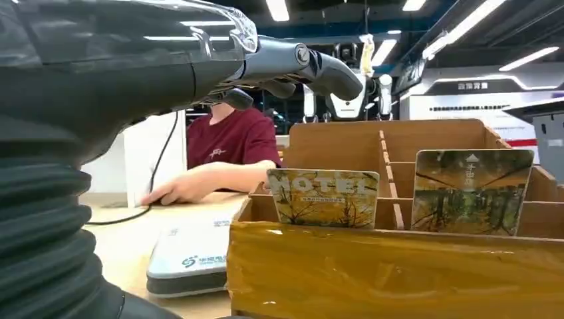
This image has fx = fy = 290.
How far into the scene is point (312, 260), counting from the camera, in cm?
About 16.1 cm
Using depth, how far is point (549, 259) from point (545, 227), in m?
About 0.036 m
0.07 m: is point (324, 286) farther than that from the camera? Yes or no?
Yes
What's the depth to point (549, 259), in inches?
About 5.4 in
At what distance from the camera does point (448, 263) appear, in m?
About 0.146 m
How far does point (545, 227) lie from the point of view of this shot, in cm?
About 16.3 cm
